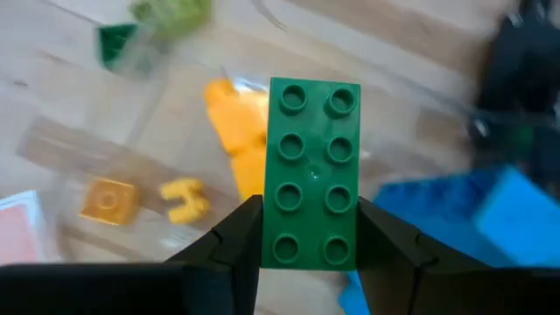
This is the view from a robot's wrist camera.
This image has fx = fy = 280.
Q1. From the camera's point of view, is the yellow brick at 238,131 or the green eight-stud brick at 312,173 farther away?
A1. yellow brick

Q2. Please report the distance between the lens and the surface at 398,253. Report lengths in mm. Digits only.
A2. 67

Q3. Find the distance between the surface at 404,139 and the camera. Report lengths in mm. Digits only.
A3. 257

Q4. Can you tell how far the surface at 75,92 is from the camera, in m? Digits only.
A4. 0.244

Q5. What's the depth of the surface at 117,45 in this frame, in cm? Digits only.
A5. 23.0

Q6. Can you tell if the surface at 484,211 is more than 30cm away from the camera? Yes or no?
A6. no

